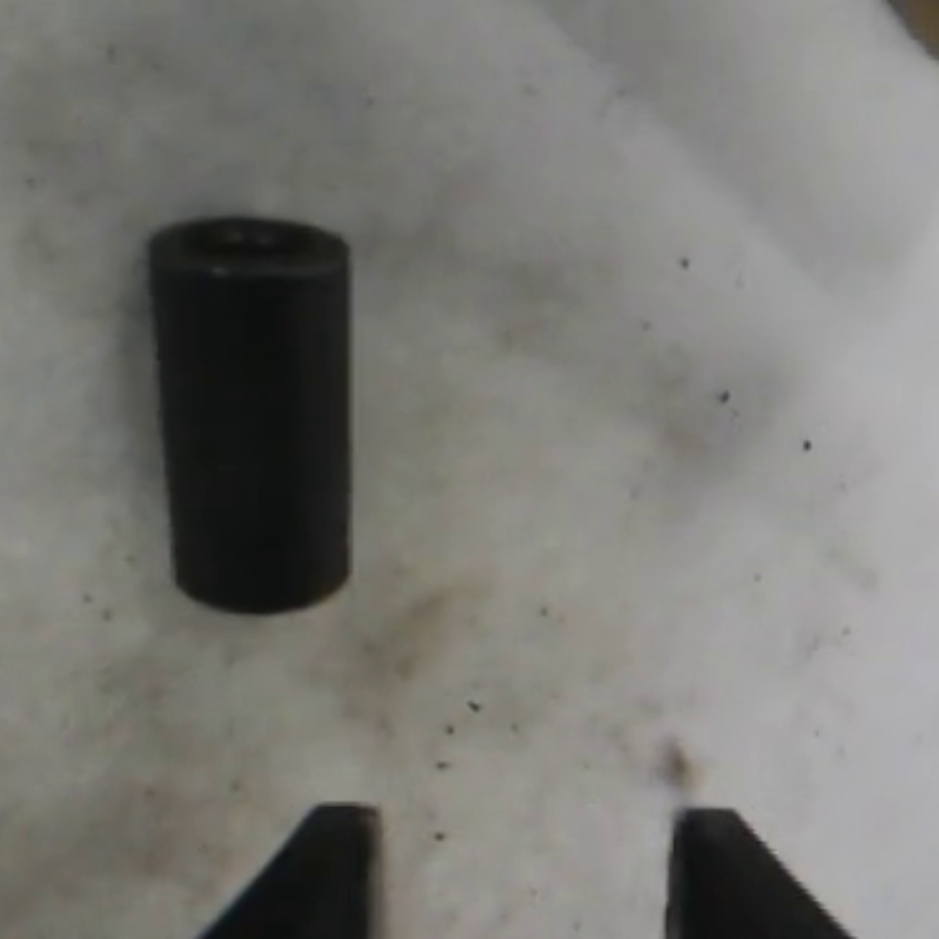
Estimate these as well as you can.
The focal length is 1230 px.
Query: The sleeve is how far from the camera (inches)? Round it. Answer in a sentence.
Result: That's 4 in.
